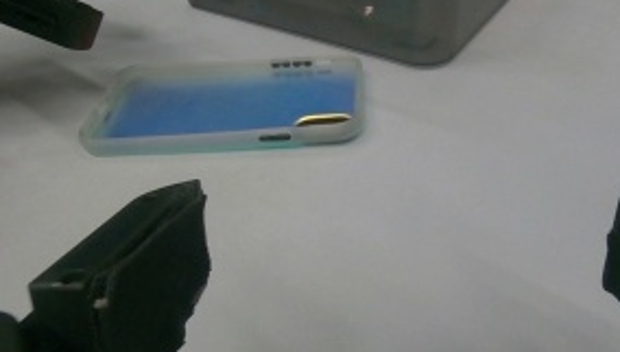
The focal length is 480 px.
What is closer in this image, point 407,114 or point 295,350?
point 295,350

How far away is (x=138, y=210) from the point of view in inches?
3.14

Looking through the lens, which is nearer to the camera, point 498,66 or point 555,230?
point 555,230

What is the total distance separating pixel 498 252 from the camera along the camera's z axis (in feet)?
0.590

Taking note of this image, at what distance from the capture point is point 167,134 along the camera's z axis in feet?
0.840

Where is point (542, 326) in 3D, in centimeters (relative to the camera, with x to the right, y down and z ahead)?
(8.0, 5.2, 15.5)

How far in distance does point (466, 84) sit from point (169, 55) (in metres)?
0.195

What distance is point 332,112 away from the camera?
255 mm

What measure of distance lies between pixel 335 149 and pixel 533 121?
10.3cm

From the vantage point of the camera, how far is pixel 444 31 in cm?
26.3

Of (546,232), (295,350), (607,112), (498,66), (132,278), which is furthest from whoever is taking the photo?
(498,66)

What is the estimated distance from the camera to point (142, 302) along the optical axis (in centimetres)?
7.0

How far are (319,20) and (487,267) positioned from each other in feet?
0.641

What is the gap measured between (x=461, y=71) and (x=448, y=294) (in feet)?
0.502

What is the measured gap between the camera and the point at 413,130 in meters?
0.241

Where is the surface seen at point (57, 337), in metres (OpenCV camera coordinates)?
(-0.032, 0.021, 0.064)

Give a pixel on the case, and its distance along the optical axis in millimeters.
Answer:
(228, 108), 271 millimeters

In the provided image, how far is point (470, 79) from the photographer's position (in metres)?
0.267
